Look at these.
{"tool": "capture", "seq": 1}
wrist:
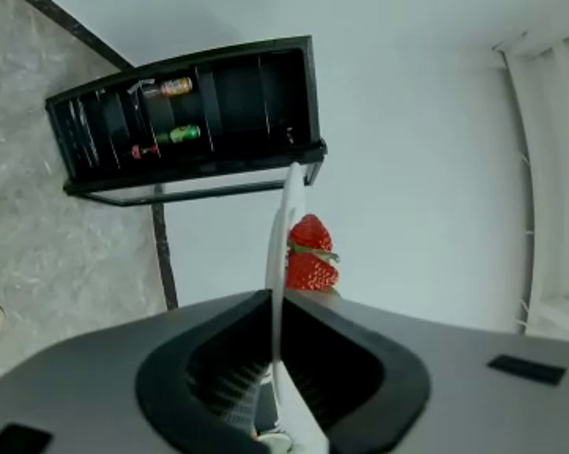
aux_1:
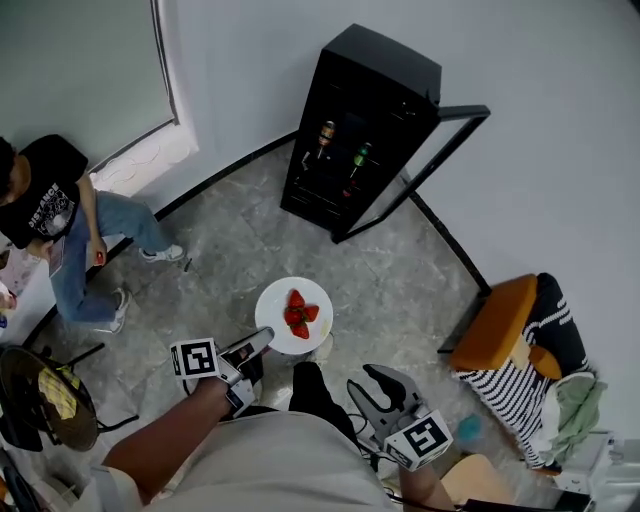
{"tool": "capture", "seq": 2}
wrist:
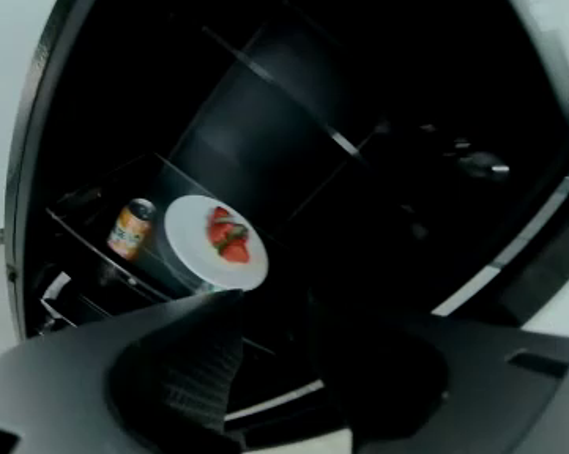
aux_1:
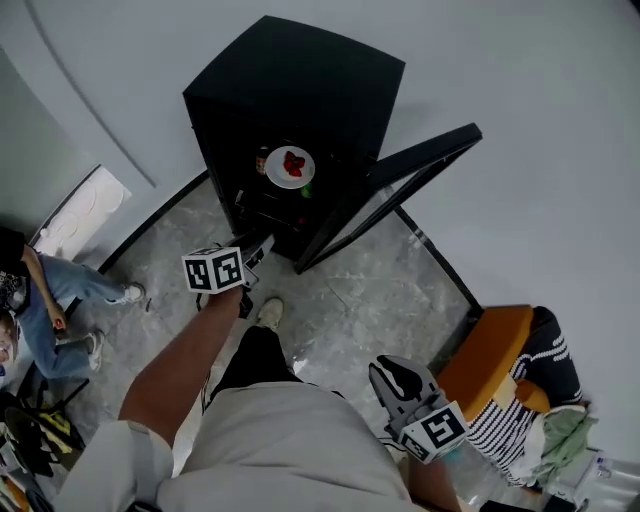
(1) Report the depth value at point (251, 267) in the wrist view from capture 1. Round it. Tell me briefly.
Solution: Depth: 144 cm.
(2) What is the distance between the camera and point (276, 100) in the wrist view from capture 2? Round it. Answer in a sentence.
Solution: The camera is 35 cm from point (276, 100) in the wrist view from capture 2.
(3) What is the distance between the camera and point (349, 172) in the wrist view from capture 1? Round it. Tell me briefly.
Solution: Approximately 133 cm.
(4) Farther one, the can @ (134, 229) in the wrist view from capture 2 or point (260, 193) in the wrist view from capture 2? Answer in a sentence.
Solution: It would be point (260, 193) in the wrist view from capture 2.
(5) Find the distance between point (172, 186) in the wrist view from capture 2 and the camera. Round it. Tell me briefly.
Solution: 39 cm or so.
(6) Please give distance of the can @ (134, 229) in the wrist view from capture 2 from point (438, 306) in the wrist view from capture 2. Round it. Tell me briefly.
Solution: ~42 cm
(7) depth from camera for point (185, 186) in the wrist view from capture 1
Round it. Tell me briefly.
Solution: Approximately 111 cm.
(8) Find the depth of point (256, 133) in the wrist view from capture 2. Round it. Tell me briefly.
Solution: Estimated at 38 cm.
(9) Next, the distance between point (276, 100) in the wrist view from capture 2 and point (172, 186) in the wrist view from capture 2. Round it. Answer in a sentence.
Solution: They're about 23 cm apart.
